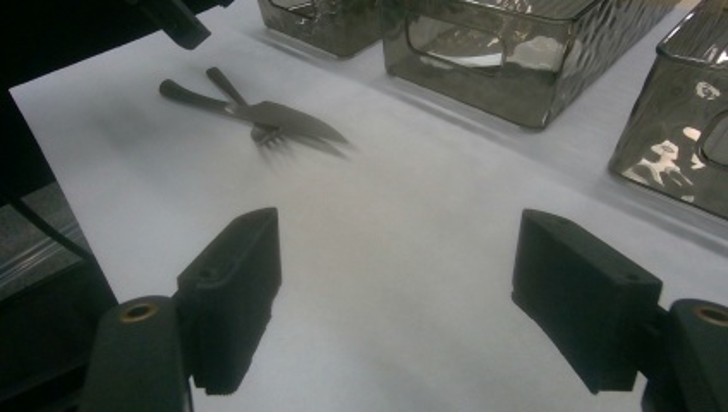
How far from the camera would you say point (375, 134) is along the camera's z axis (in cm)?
28.1

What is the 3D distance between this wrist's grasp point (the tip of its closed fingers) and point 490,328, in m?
0.09

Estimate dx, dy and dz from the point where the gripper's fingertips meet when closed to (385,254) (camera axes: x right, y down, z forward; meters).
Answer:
(0.003, 0.021, 0.096)

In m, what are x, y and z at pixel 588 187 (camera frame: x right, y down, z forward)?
(0.133, -0.011, 0.220)

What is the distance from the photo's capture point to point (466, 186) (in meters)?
0.23

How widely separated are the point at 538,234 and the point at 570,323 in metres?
0.02

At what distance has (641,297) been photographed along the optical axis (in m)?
0.07

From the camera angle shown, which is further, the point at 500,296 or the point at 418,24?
the point at 418,24

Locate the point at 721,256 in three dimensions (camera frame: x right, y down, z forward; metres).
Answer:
(0.176, 0.025, 0.182)

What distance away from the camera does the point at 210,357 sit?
69mm

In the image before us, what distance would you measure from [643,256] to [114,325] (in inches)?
8.73

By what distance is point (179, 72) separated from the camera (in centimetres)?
38.9

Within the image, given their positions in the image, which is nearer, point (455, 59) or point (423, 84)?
point (455, 59)

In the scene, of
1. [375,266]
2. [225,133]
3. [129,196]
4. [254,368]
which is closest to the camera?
[254,368]

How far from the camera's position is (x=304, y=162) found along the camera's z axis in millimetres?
270

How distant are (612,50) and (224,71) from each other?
0.34 meters

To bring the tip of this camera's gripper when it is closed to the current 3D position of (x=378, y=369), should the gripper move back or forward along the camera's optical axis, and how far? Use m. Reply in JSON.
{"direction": "forward", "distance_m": 0.056}

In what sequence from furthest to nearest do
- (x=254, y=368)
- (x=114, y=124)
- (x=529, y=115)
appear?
(x=114, y=124), (x=529, y=115), (x=254, y=368)

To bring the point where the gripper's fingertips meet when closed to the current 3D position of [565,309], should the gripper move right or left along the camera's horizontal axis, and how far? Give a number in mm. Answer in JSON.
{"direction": "right", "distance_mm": 35}

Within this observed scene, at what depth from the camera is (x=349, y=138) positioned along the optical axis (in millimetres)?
281

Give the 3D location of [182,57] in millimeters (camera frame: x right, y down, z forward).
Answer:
(-200, -165, 412)

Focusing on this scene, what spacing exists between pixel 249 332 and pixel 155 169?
0.26 meters

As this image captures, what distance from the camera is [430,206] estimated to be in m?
0.23

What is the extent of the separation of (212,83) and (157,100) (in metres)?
0.05

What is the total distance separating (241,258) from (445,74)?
253 mm

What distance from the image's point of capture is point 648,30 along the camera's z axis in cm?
31.8

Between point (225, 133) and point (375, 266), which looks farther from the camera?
point (225, 133)
